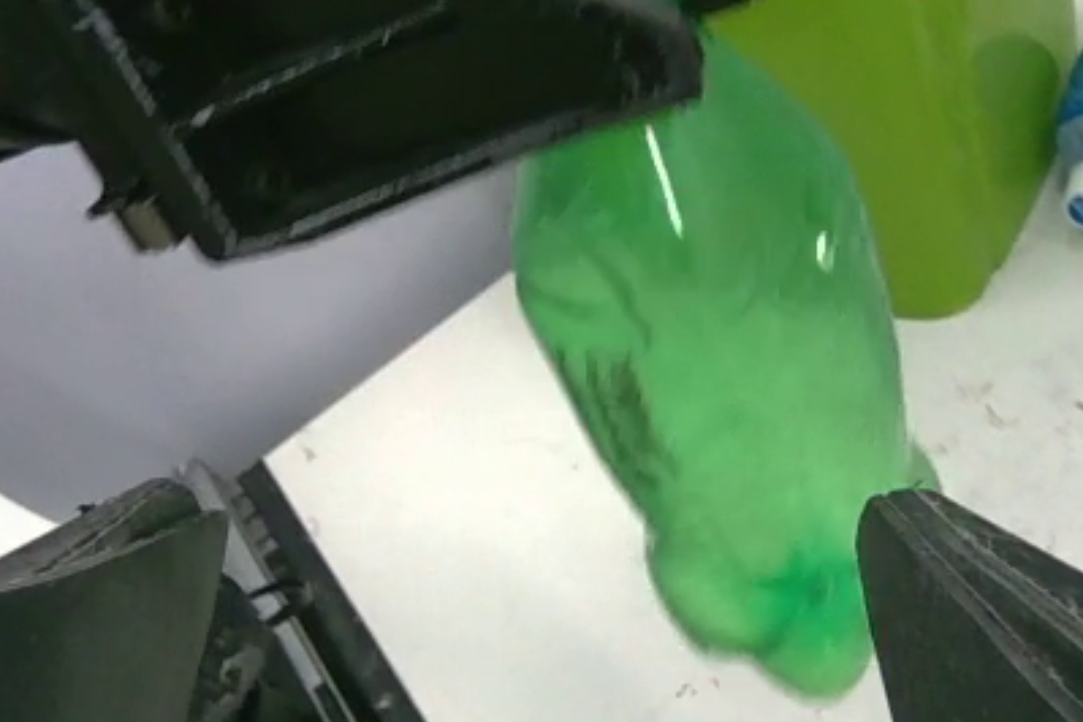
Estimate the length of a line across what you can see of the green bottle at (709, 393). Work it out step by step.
True size ≈ 5.6 cm
Edge pixels: (598, 447), (889, 307)
Apparent size = √((889 - 598)² + (447 - 307)²) = 323 px
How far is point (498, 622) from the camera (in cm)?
62.9
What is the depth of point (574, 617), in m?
0.610
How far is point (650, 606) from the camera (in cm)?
59.7
